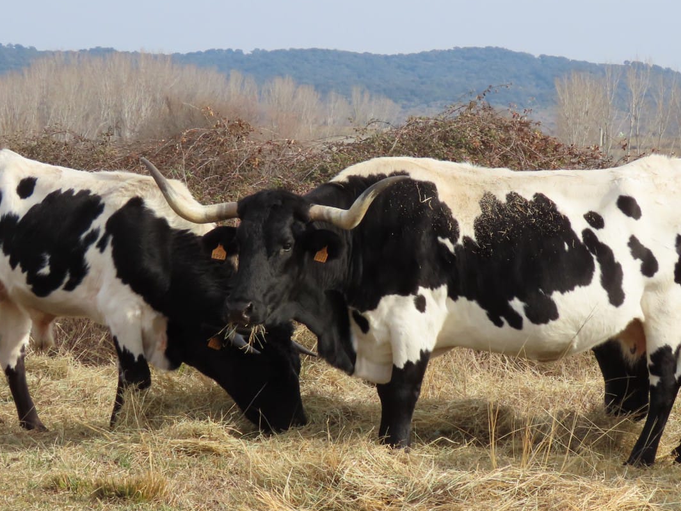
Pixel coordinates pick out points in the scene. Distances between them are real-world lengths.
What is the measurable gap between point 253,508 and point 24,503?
158 centimetres

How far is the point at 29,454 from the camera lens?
14.3 meters

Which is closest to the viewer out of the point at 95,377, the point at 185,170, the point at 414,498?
the point at 414,498

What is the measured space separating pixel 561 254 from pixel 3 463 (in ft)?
13.6

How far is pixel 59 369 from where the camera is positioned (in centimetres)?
2077

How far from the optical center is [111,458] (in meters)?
14.3

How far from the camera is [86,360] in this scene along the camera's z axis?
2335cm

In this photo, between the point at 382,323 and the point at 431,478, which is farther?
the point at 382,323

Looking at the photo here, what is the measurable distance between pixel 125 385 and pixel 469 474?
544 cm

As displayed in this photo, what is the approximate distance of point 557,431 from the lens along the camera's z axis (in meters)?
16.0

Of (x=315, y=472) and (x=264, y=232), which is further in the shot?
(x=264, y=232)

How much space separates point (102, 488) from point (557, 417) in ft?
17.5

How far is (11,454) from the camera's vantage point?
14.3 metres

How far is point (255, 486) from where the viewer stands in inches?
469

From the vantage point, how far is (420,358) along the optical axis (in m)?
14.7

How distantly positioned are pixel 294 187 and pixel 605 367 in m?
7.97

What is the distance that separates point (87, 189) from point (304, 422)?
8.43 feet

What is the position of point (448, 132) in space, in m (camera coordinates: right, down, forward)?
(1.32, -1.49, 25.93)

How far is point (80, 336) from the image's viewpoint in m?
23.5

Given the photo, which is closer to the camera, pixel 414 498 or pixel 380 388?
pixel 414 498

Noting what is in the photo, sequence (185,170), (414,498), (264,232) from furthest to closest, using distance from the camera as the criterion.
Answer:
(185,170) > (264,232) > (414,498)

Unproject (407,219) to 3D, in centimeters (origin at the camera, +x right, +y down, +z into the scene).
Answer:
(47, -25, 1480)

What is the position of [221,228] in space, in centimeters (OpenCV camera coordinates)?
(-86, -19, 1537)
